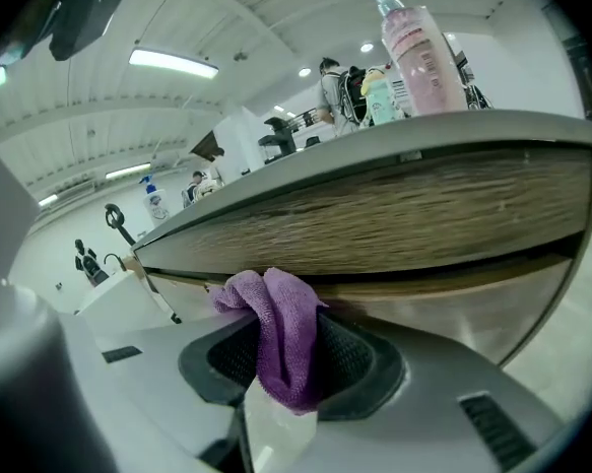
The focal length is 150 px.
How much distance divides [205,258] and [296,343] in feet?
0.378

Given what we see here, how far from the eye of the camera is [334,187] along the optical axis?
0.065 m

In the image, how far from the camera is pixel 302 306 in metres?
0.095

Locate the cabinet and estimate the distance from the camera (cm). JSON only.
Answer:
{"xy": [422, 226], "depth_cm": 5.7}

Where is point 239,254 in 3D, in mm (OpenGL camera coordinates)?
(-44, -14, -113)

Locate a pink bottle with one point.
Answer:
[417, 50]

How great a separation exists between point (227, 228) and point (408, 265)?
114mm

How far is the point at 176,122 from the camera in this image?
226.1 cm

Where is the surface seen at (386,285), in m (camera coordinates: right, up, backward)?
(0.057, -0.031, -0.088)

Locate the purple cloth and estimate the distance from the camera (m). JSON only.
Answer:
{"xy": [281, 328], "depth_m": 0.090}

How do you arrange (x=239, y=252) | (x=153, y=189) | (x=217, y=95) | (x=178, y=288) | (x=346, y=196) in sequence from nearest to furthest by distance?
(x=346, y=196), (x=239, y=252), (x=178, y=288), (x=153, y=189), (x=217, y=95)

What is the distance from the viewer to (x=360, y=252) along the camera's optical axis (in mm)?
75

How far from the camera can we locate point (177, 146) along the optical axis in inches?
118.81

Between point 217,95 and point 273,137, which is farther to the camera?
point 217,95

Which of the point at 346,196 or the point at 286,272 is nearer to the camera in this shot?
the point at 346,196

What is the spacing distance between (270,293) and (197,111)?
368.6cm

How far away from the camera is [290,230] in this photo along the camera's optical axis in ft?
0.275

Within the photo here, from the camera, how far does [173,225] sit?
132mm

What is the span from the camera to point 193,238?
0.434 feet

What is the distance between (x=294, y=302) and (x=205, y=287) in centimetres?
15.3

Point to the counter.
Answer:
(373, 140)
